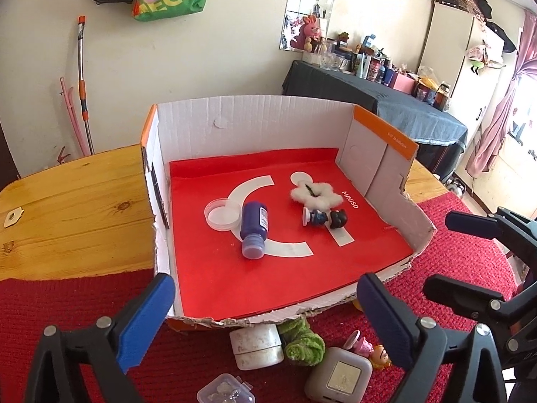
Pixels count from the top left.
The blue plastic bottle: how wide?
26 millimeters

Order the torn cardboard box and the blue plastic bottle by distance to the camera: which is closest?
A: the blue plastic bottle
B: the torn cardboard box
A

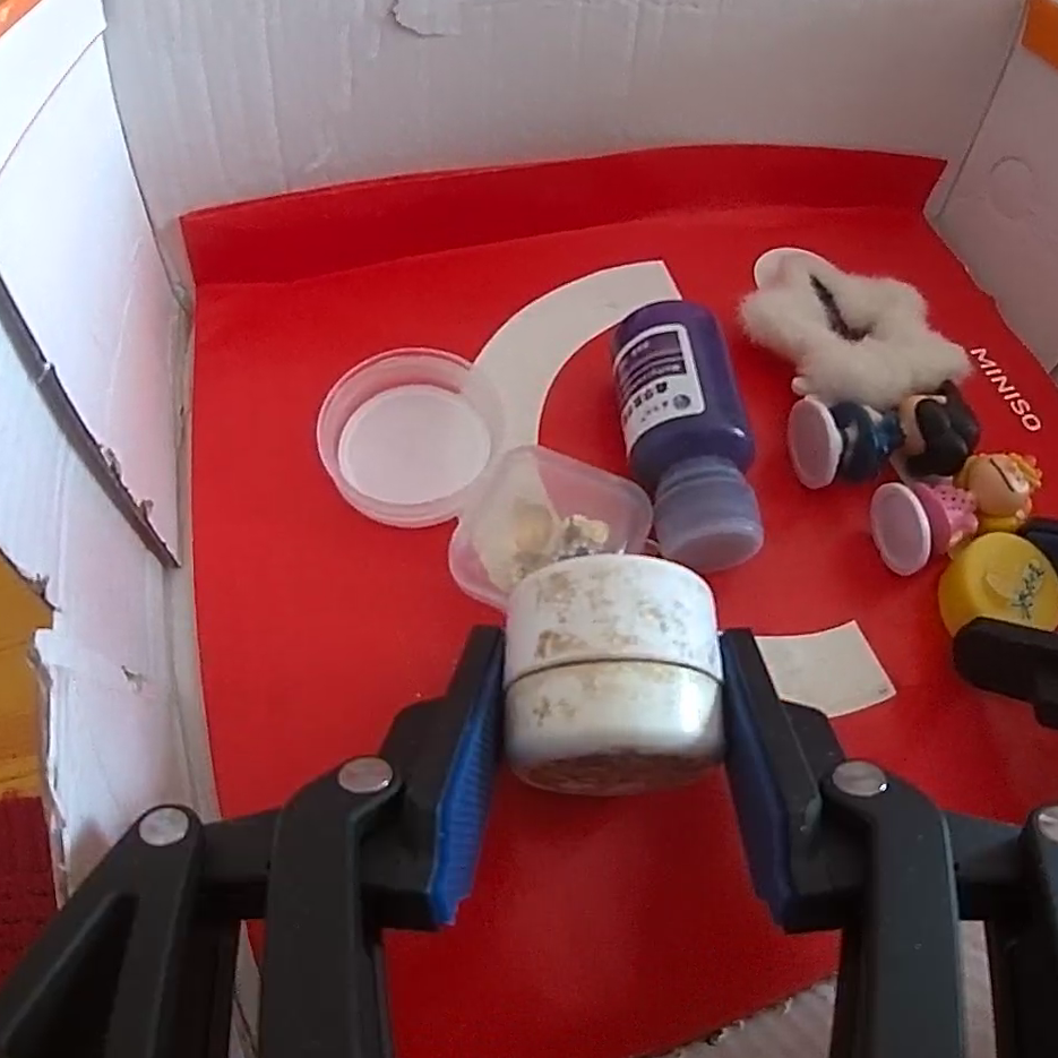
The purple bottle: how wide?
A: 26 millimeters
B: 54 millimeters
A

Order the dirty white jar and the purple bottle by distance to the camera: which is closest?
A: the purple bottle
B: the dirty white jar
B

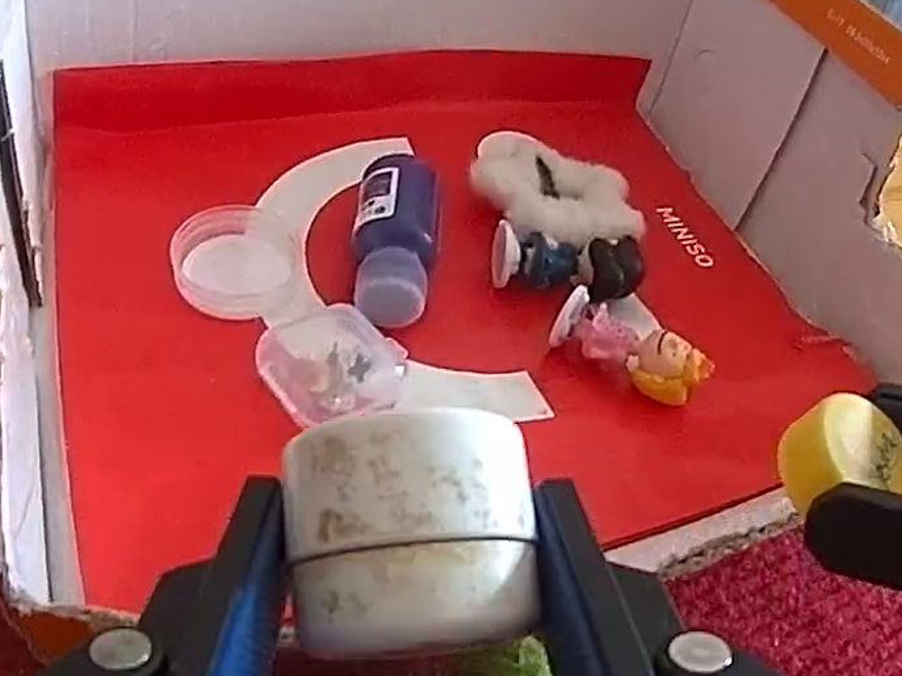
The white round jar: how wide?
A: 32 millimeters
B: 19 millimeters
A

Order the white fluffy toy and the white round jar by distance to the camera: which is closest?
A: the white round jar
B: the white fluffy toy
A

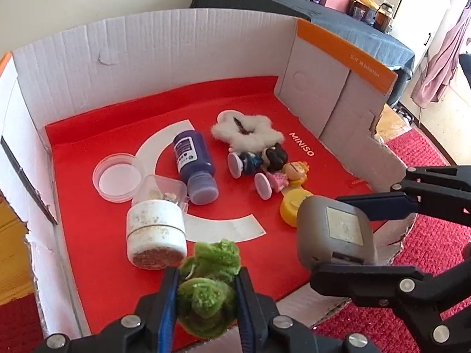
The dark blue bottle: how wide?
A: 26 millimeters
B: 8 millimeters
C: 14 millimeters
A

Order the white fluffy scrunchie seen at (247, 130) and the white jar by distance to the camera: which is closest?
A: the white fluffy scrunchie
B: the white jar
B

